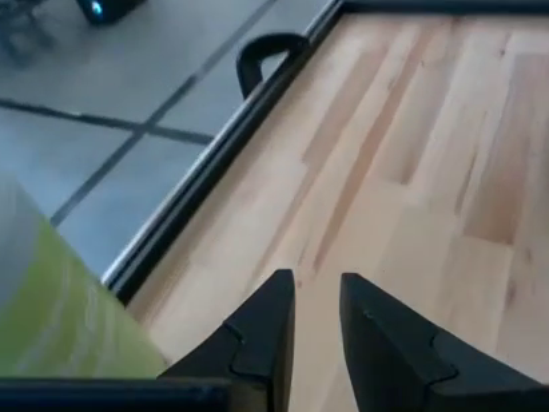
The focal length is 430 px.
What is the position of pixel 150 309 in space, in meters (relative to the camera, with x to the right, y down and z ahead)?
(-0.104, 0.087, 0.358)

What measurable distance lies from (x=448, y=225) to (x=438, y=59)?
266 mm

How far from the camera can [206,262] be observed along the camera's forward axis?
381mm

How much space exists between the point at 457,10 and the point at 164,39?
2723mm

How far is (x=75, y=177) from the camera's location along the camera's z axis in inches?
81.19

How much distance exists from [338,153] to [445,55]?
0.213m

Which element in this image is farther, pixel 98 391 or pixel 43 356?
pixel 43 356

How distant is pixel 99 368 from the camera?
0.189 metres

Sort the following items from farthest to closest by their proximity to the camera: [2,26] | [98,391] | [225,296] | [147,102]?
[2,26] → [147,102] → [225,296] → [98,391]

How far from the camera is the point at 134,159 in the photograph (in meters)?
2.055

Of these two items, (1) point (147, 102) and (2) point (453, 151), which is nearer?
(2) point (453, 151)

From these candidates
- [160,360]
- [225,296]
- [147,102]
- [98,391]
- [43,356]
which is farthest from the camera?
[147,102]

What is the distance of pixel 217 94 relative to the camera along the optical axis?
231.2cm

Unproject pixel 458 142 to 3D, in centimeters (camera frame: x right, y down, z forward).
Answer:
(18.0, -6.2, 42.2)

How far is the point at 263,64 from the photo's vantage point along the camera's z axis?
0.586 meters

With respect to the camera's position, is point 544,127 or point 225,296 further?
point 544,127

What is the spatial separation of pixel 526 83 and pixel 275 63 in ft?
0.977

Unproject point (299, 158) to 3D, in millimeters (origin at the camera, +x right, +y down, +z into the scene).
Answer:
(26, -49, 455)

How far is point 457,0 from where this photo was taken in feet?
1.946

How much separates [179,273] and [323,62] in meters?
0.354

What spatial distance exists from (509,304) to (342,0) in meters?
0.523

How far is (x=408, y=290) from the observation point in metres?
0.322

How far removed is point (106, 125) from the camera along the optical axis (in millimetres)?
2349
